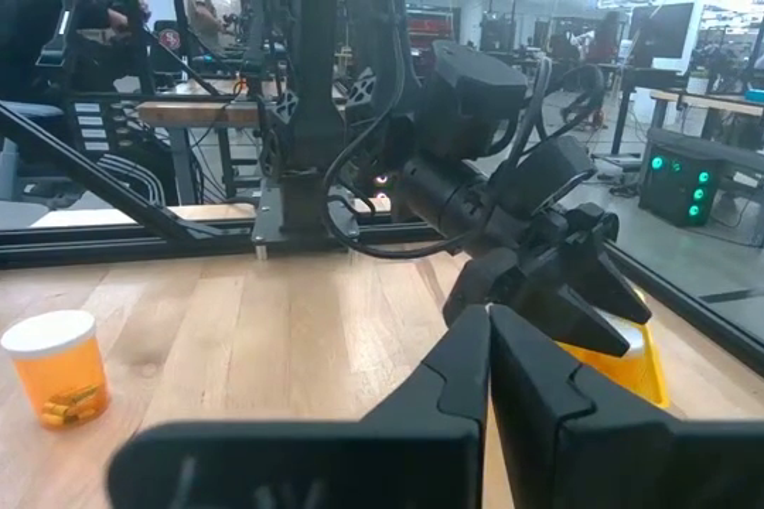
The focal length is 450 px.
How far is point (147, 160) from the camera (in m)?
1.491
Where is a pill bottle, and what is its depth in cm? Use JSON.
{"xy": [48, 344], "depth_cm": 27.1}
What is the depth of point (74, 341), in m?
0.279
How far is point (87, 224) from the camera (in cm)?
55.2
